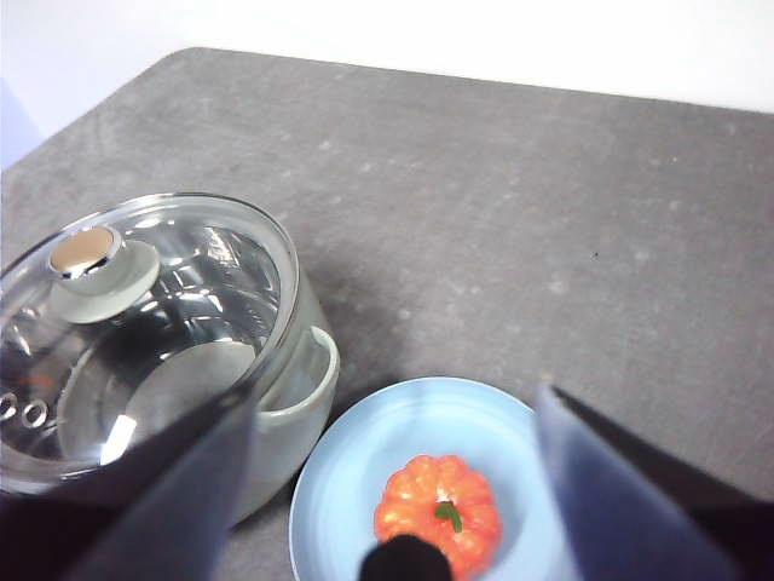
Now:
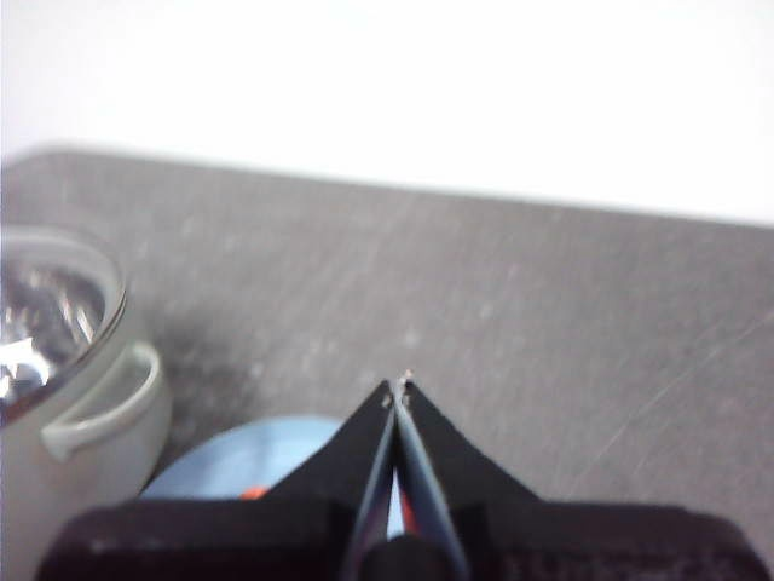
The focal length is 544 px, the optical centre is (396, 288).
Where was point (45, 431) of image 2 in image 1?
[254, 413]
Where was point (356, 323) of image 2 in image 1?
[499, 265]
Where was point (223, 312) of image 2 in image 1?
[368, 247]
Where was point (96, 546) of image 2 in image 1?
on the gripper
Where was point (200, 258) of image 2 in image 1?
[340, 182]
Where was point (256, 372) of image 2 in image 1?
[405, 315]
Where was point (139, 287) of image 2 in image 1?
[289, 218]
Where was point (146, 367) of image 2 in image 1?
[325, 346]
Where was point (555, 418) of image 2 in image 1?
[715, 389]
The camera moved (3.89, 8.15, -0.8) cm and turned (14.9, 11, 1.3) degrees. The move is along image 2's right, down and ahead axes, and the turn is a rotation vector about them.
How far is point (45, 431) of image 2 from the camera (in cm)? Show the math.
Same point in image 1: (254, 413)
Lens distortion: small
With the camera's turn undone = (254, 413) rotated by (-14.9, -11, -1.3) degrees = (117, 598)
Parallax in y = 598 - 431 = 167 px
Pixels from centre = 598 - 288 = 310 px
Depth = (focal length · move down - pixels from centre · move ahead) / parallax = (544 · 8.15 - 310 · (-0.8)) / 167 = (4433.6 - (-248)) / 167 = 4681.6 / 167 = 28.0 cm
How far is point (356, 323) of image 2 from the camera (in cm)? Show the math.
Same point in image 1: (499, 265)
Lens distortion: small
With the camera's turn undone = (499, 265) rotated by (-14.9, -11, -1.3) degrees = (395, 407)
Parallax in y = 407 - 323 = 84 px
Pixels from centre = 407 - 288 = 119 px
Depth = (focal length · move down - pixels from centre · move ahead) / parallax = (544 · 8.15 - 119 · (-0.8)) / 84 = (4433.6 - (-95.2)) / 84 = 4528.8 / 84 = 53.9 cm
